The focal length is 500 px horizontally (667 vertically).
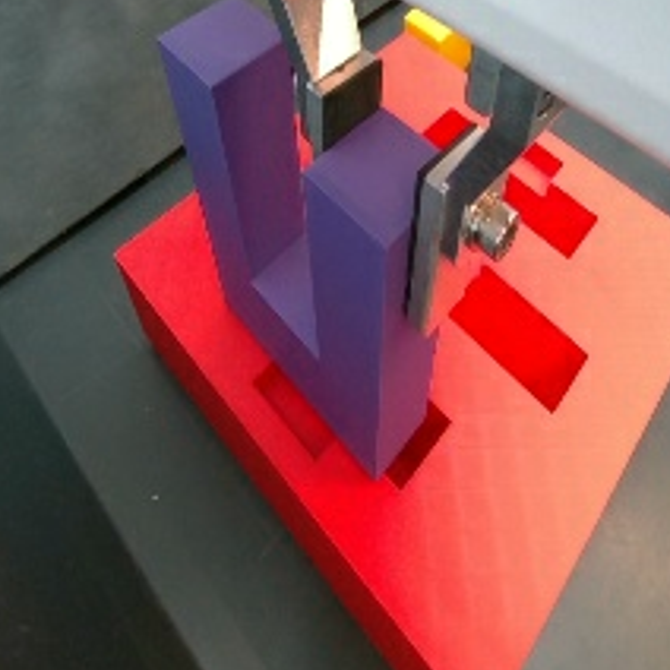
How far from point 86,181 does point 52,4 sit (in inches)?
3.25

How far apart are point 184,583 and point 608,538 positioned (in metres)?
0.209

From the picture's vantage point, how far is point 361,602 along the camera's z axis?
19.8 cm

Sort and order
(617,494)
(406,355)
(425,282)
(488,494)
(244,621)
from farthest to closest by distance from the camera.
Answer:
(617,494) > (244,621) > (488,494) > (406,355) > (425,282)

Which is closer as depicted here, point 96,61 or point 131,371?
point 131,371

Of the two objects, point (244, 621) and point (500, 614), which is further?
point (244, 621)

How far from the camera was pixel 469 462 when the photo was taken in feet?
0.666

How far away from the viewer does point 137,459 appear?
0.263m

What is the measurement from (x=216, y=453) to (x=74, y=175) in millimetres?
181

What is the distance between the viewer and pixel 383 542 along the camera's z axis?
0.188m

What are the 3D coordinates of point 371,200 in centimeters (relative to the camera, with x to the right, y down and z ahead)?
(0.9, -2.6, 12.7)

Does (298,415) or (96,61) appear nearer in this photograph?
(298,415)

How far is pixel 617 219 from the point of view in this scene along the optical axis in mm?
269

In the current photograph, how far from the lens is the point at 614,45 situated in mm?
60

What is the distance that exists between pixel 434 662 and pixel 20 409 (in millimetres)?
213

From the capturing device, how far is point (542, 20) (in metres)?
0.066

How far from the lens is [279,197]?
200 mm

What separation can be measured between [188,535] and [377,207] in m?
0.174

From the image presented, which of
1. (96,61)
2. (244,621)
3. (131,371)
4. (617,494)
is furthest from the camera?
(96,61)

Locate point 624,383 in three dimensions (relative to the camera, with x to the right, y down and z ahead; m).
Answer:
(0.133, 0.017, 0.220)

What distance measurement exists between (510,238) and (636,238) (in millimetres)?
193

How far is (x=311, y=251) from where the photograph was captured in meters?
0.150

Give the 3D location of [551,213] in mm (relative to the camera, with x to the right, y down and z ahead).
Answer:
(129, -54, 291)
